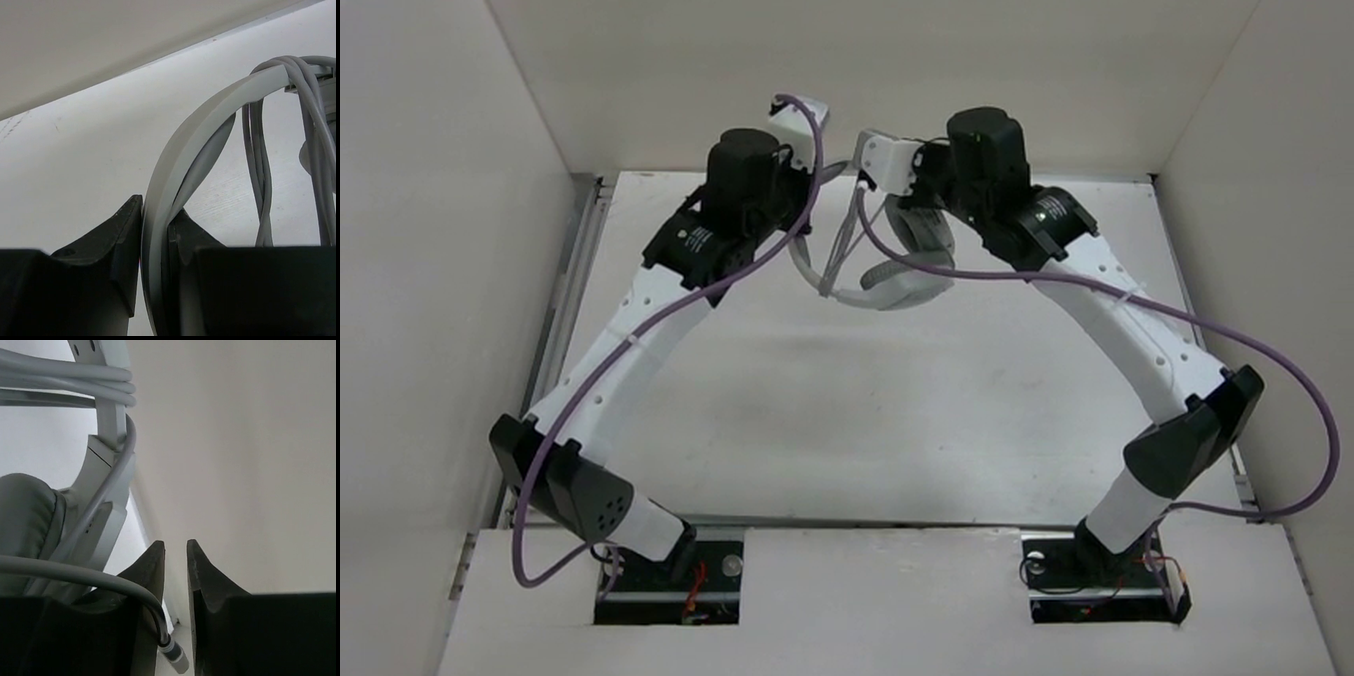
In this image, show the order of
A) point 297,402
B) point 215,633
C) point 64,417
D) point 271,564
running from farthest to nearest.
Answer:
point 271,564 → point 64,417 → point 297,402 → point 215,633

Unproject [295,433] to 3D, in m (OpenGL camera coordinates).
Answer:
(0.191, 0.111, -0.405)

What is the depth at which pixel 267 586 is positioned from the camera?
0.58 meters

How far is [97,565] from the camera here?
4.30 inches

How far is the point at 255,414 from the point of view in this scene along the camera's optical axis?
42.3 centimetres

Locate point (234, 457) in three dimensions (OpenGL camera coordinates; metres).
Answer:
(0.115, 0.087, -0.478)

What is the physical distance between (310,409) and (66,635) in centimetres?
43.2

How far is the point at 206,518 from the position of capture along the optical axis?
0.58m

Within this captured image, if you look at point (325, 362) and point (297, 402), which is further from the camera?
point (297, 402)

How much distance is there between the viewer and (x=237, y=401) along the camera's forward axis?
42.9cm

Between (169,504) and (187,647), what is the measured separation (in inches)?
16.85

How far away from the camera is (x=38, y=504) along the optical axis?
11.5 centimetres

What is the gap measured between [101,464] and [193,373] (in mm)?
386

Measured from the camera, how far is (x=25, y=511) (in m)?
0.11

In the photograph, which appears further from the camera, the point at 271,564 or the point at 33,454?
the point at 271,564

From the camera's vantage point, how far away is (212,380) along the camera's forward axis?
0.43m

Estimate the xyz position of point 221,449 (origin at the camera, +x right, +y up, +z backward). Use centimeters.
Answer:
(9.2, 10.2, -48.4)

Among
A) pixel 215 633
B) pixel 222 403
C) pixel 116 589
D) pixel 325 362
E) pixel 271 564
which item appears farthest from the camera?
pixel 271 564

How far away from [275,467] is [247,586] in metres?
0.29

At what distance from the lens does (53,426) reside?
0.48 m

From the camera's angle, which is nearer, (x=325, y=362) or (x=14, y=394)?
(x=14, y=394)

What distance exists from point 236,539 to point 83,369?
509 mm

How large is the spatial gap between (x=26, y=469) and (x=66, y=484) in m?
0.07
